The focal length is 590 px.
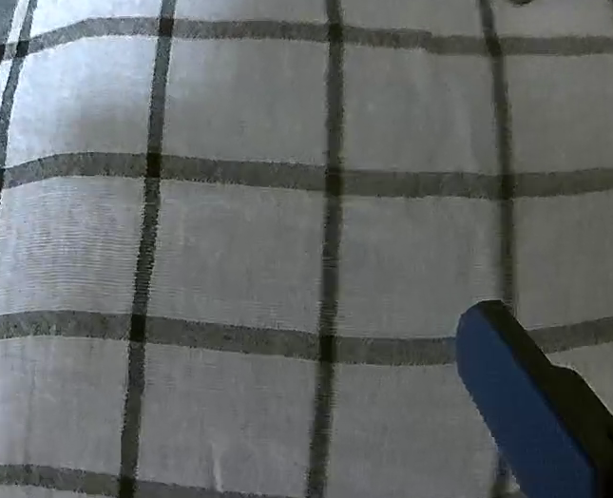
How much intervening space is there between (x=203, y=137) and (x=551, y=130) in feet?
0.397

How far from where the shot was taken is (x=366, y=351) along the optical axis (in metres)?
0.178

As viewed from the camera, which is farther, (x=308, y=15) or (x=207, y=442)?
(x=308, y=15)

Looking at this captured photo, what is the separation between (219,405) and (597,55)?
182mm

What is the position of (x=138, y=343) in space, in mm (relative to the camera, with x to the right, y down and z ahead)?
(-52, 31, 177)

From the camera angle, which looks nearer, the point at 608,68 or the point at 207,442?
the point at 207,442

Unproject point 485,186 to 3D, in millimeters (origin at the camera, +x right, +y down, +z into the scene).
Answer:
(59, -19, 187)

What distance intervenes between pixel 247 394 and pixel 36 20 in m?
0.158

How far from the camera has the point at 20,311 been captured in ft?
0.584

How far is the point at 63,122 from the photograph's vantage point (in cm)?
18.8

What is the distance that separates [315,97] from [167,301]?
82mm

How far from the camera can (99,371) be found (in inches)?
6.92

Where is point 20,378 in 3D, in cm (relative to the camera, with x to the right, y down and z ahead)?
(-9.2, 4.6, 17.5)

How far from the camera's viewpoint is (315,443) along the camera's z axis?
0.173 metres

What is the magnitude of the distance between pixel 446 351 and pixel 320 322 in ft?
0.133

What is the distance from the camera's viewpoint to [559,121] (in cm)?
19.0

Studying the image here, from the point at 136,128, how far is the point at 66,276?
0.055 meters

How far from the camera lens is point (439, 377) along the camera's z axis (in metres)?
0.177

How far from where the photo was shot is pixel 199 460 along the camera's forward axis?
0.172m

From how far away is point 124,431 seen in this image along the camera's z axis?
0.567 ft
